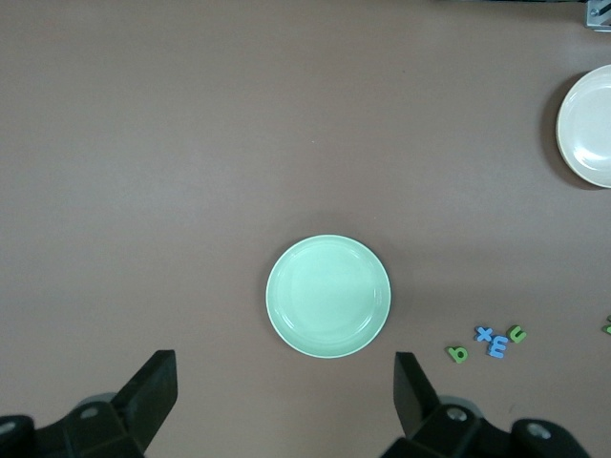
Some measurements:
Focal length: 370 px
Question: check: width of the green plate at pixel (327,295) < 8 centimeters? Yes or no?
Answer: no

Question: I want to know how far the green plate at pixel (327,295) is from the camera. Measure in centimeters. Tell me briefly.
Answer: The green plate at pixel (327,295) sits 61.3 centimeters from the camera.

